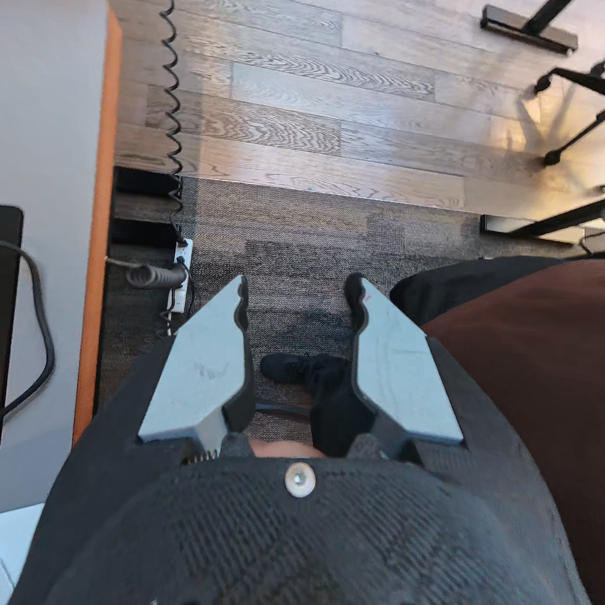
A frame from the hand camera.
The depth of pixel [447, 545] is 4.2 cm.
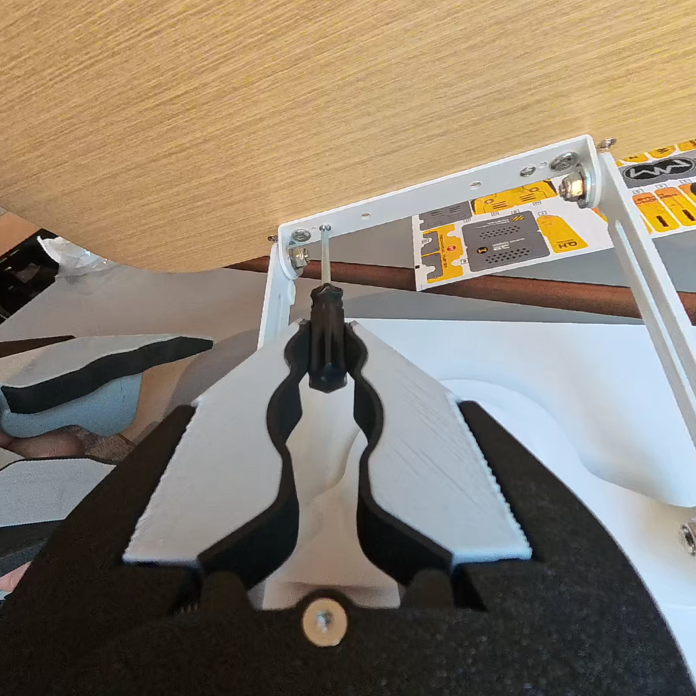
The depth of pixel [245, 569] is 6.6 cm.
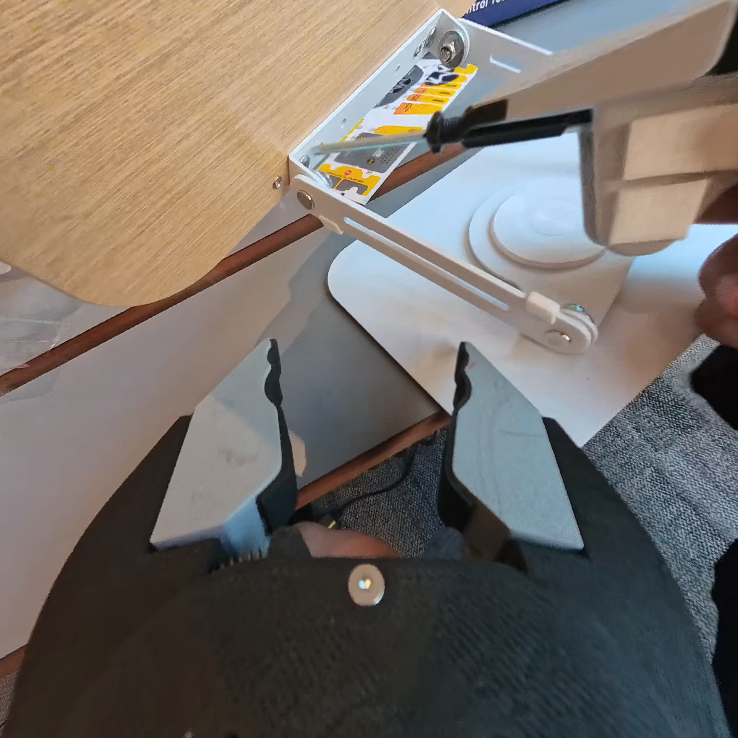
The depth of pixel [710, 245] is 15.1 cm.
